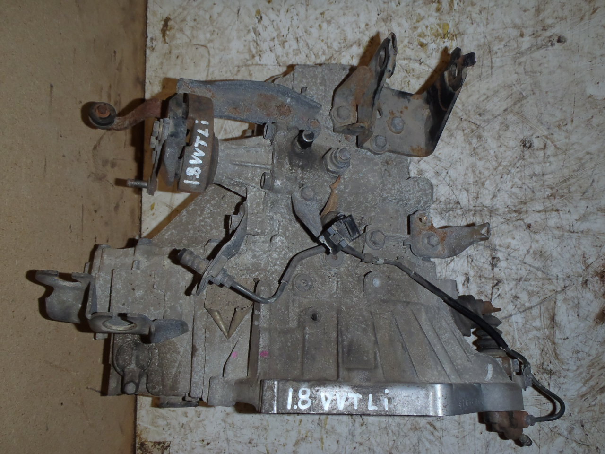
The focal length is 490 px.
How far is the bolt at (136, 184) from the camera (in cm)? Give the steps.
Edge pixels: (125, 182), (147, 185)
True span: about 2.6 cm
Span in the image = sqrt((147 - 125)^2 + (185 - 182)^2) = 22 px
Depth = focal length * true span / span in the image = 490 * 2.6 / 22 = 57.9 cm
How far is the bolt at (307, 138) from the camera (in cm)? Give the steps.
Edge pixels: (305, 130), (305, 149)
True span: about 2.0 cm
Span in the image = 149 - 130 = 19 px
Depth = focal length * true span / span in the image = 490 * 2.0 / 19 = 51.6 cm
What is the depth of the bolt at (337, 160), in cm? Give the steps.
Edge pixels: (337, 148), (337, 175)
True span: about 2.9 cm
Span in the image = 175 - 148 = 27 px
Depth = focal length * true span / span in the image = 490 * 2.9 / 27 = 52.6 cm
